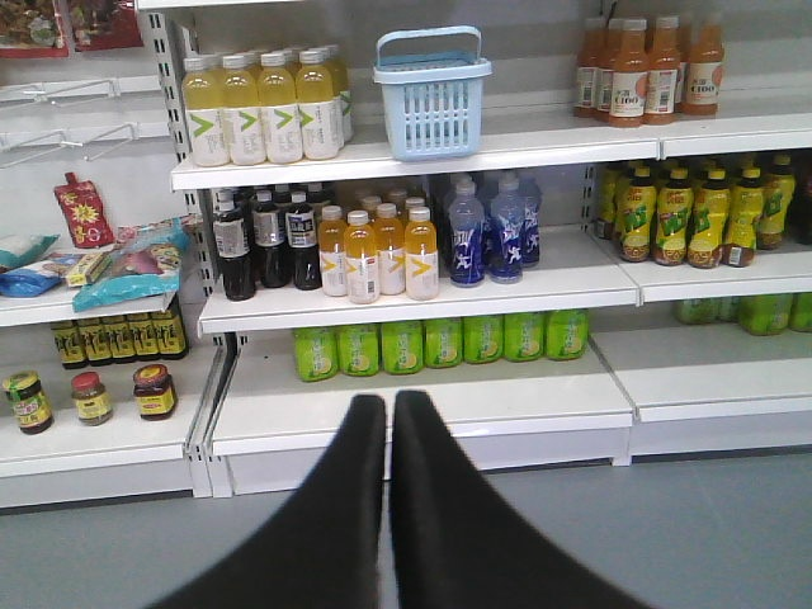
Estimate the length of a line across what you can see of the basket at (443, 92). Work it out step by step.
Actual span: about 16.4 cm
Edges: (384, 97), (481, 89)
Span in pixels = sqrt((481 - 384)^2 + (97 - 89)^2) = 97 px
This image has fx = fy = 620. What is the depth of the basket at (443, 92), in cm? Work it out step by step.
Depth = focal length * actual span / span in pixels = 620 * 16.4 / 97 = 104.8 cm
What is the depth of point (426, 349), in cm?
148.6
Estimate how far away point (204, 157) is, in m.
1.128
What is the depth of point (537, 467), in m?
1.396
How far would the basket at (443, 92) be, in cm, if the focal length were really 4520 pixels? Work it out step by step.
Depth = focal length * actual span / span in pixels = 4520 * 16.4 / 97 = 764.2 cm
